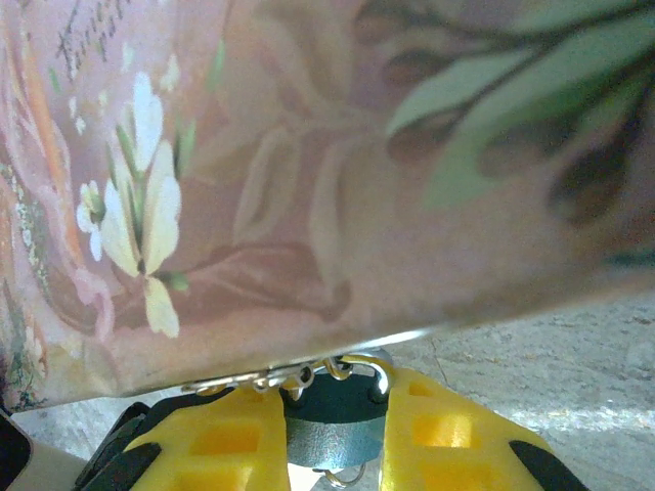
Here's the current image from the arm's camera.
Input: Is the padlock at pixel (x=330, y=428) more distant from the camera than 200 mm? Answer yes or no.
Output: no
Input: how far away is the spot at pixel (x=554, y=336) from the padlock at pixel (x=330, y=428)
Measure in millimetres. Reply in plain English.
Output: Straight line: 66 mm.
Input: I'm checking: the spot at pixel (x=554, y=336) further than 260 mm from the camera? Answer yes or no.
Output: no
